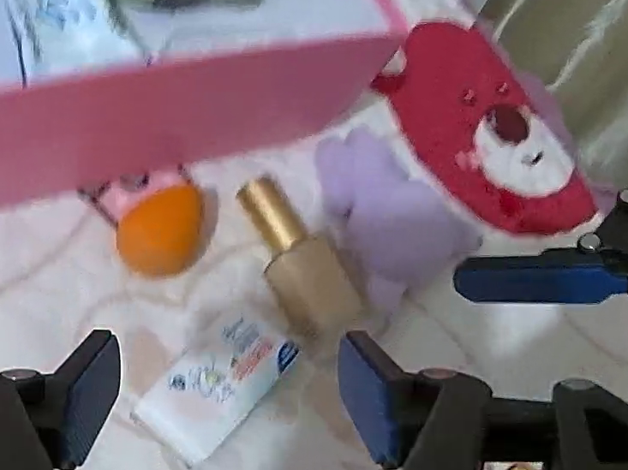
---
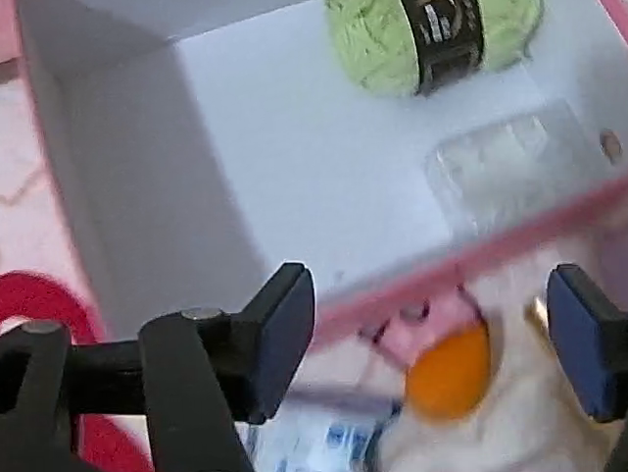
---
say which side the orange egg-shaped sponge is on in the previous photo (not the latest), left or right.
Left
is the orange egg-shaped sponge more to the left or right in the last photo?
Right
